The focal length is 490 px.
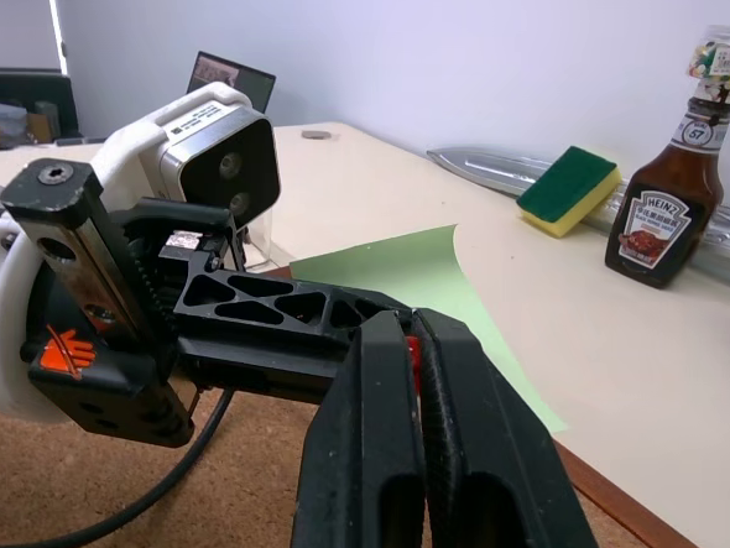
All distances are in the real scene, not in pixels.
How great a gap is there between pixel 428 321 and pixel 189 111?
0.124 m

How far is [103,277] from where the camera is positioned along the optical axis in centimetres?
10.1

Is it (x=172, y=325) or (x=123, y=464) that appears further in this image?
(x=123, y=464)

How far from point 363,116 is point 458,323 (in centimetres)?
88.4

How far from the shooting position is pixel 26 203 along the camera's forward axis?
90 millimetres

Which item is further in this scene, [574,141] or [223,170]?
[574,141]

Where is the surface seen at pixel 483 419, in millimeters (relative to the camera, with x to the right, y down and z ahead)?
(16, 19, 64)

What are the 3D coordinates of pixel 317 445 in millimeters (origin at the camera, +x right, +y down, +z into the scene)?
(-6, 23, 64)

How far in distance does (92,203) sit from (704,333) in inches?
18.96

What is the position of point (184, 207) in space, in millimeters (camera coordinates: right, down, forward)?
(-54, -20, 144)

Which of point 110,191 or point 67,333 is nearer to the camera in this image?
point 67,333

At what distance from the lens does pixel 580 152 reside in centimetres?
58.6

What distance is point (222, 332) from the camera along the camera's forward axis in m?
0.124

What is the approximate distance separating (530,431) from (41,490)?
0.754 ft

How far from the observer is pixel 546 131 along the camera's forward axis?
2.154 feet

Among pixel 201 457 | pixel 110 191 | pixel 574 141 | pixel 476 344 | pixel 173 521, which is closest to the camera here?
pixel 476 344

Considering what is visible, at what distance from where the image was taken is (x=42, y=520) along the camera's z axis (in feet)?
0.643

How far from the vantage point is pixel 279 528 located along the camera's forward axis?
20.6cm

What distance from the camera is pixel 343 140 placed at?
860 millimetres

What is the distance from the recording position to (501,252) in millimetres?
517

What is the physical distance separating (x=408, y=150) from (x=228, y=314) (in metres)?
0.768

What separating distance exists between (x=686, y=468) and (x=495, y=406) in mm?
288

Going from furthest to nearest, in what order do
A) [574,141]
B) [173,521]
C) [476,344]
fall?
[574,141], [173,521], [476,344]
